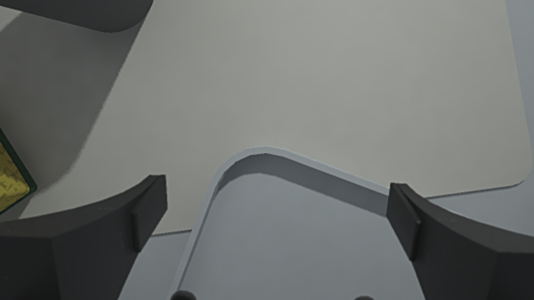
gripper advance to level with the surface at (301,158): 8 centimetres
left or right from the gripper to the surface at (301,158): right
